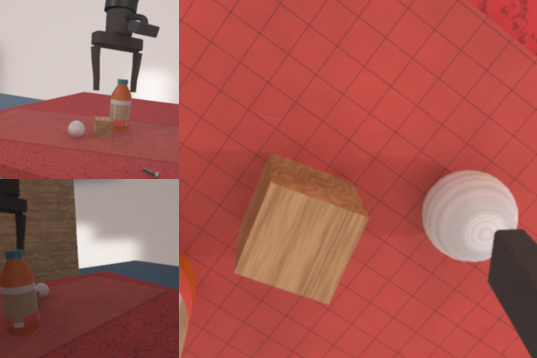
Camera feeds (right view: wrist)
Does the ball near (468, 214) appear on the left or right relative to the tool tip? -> Right
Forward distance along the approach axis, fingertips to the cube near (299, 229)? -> 7.2 centimeters
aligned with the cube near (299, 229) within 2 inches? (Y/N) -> Y
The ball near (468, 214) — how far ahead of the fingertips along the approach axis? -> 7.9 centimeters
